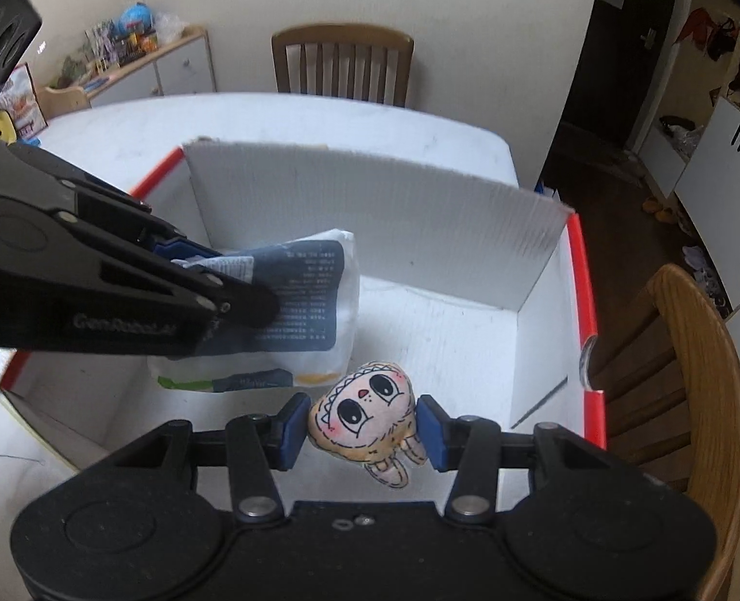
range to the plush doll at pixel (369,419) = 5.3 inches
the plush doll at pixel (369,419) / the point at (672,318) distance = 16.1 inches
range to the white box at pixel (422,220) = 9.4 inches
